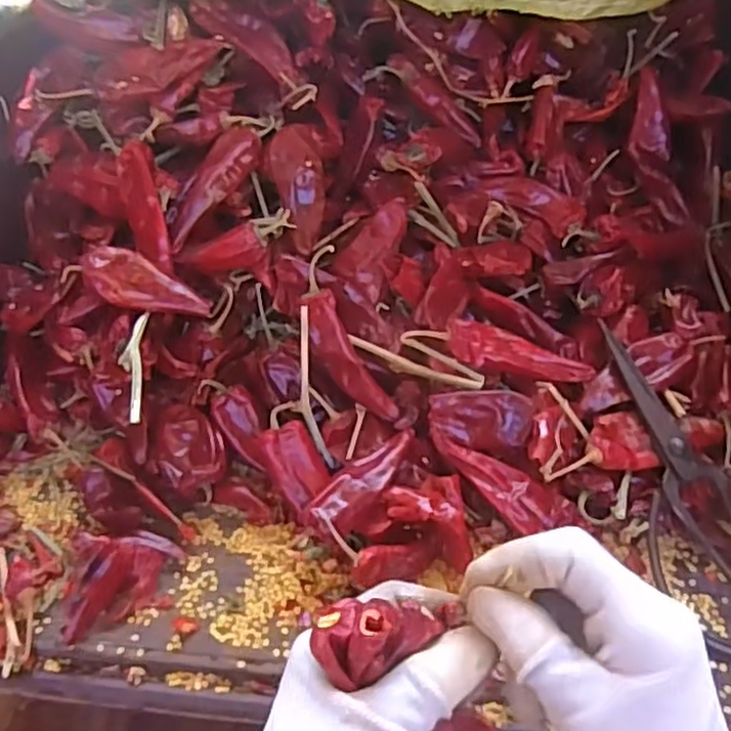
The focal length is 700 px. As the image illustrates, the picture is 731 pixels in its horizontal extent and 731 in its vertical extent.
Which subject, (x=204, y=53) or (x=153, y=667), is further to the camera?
(x=204, y=53)

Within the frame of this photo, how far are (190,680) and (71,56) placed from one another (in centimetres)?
42.8

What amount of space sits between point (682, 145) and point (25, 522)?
530 millimetres

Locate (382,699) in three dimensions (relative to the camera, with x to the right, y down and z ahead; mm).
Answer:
(6, 127, 268)

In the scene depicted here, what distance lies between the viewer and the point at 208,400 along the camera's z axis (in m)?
0.453

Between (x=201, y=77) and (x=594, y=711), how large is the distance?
0.443 m

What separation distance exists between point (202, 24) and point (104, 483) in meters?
0.314

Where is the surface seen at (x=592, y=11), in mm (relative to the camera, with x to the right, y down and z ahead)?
(154, -241, 476)

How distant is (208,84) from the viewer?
0.497 m

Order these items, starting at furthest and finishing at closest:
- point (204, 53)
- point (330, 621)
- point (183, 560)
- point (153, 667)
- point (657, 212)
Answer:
1. point (657, 212)
2. point (204, 53)
3. point (183, 560)
4. point (153, 667)
5. point (330, 621)

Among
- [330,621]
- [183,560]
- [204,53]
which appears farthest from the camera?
[204,53]

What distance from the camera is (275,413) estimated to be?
44.2cm

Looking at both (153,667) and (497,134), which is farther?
(497,134)

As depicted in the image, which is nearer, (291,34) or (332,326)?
(332,326)

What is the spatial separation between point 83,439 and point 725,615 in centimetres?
40.2

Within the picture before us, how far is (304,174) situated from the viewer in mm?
460

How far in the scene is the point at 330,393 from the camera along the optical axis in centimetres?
45.9

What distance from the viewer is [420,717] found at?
0.879 feet

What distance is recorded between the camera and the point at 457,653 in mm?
281

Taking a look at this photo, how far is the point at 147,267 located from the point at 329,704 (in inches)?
11.26

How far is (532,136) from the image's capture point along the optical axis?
526 millimetres

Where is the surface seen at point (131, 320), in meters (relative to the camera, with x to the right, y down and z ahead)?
(-0.144, -0.027, 0.431)

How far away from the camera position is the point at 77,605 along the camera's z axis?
376 mm
